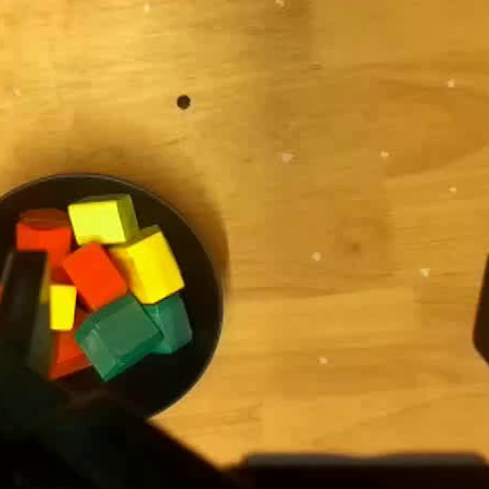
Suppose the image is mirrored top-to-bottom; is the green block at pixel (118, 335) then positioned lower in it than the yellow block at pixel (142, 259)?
No.
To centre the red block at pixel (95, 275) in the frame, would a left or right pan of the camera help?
Left.
